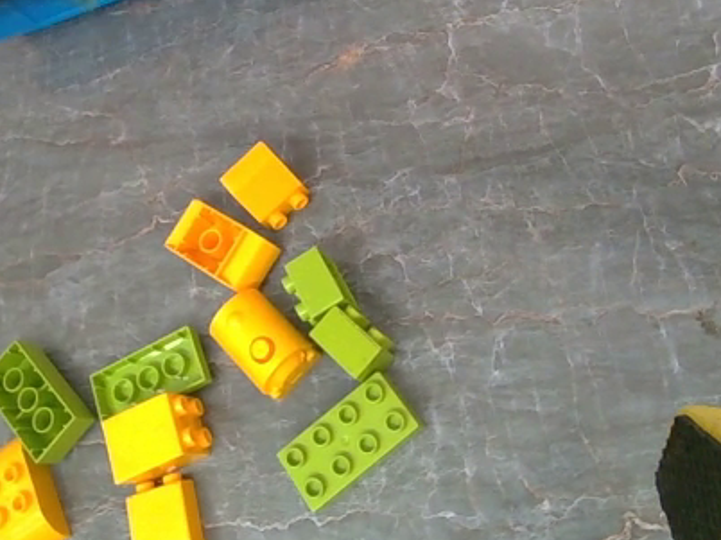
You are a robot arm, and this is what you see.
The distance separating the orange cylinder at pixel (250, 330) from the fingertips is 26 cm.
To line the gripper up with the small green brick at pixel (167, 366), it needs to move 8 cm to the left.
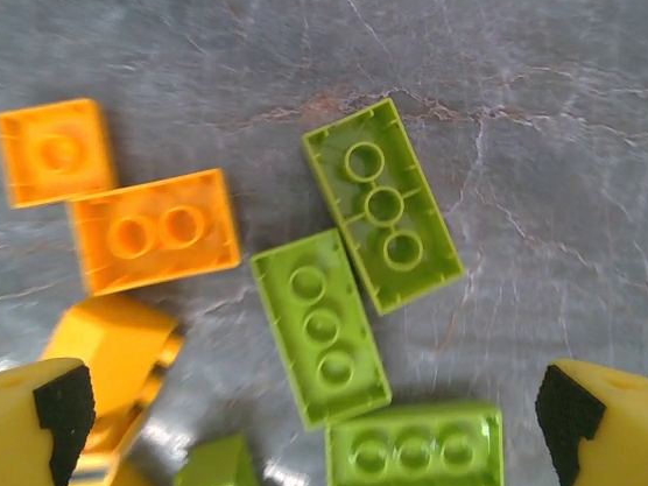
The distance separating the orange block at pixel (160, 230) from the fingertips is 8 cm.
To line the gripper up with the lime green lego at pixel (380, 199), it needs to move 2 cm to the right.
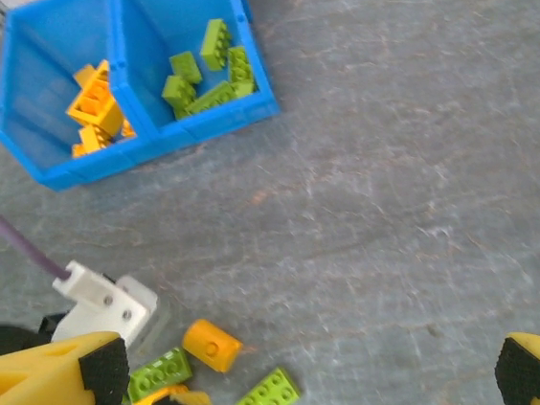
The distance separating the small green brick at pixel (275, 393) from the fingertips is 29 cm.
